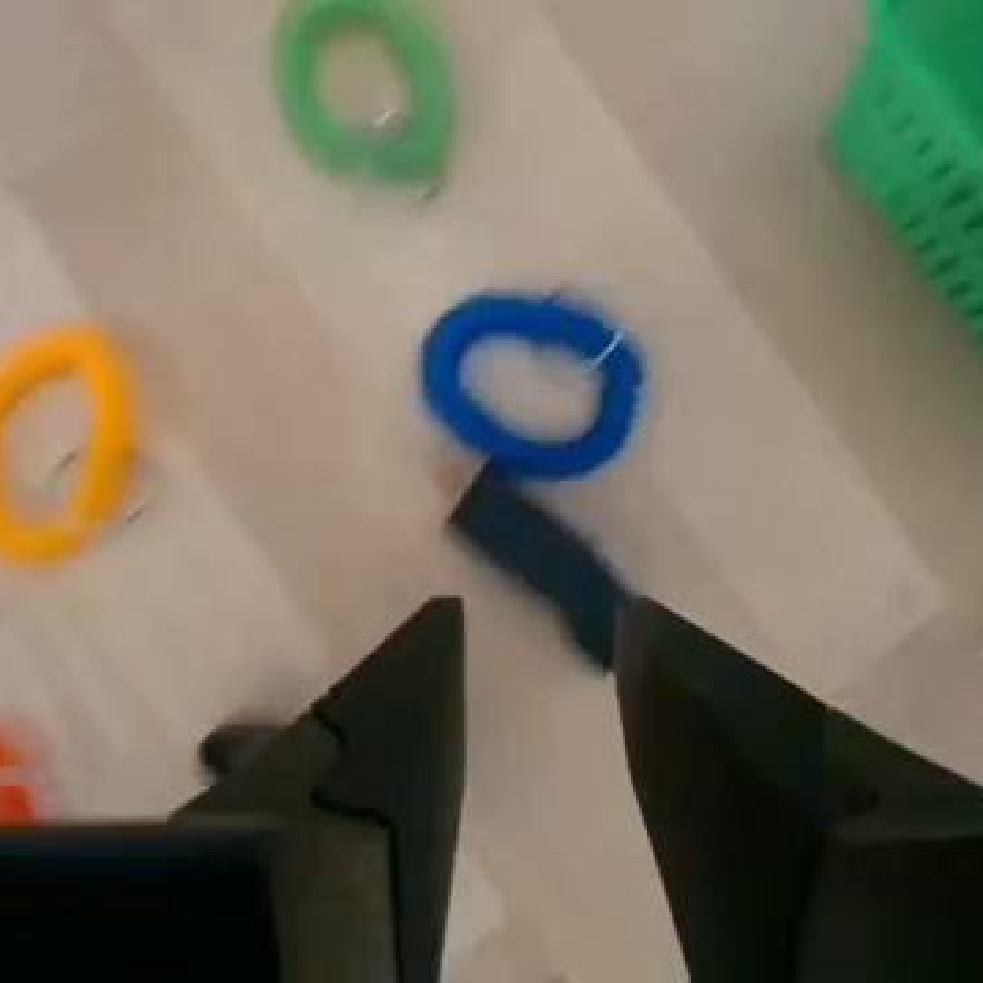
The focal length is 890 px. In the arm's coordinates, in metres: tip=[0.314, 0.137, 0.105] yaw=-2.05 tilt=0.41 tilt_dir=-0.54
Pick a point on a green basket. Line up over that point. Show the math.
Green basket: pixel (967, 58)
Spot straight below the gripper: (500, 583)
Offset right in the image ≈ 0.129 m
Offset up in the image ≈ 0.142 m
Image right, in the arm's axes = (cos(yaw), sin(yaw)) = (cos(-2.05), sin(-2.05)) = (-0.461, -0.887)
Image up, in the arm's axes = (-sin(yaw), cos(yaw)) = (0.887, -0.461)
Move = offset right × image right + offset up × image up = 0.129 × (-0.461, -0.887) + 0.142 × (0.887, -0.461) = (0.066, -0.180) m
Goal = tip + move = (0.314, 0.137) + (0.066, -0.180) = (0.380, -0.043) m
Length of the move = √(0.066² + (-0.180)²) = 0.192 m
Lined up to begin with (within 0.02 m)? 0.192 ≥ 0.02, so no
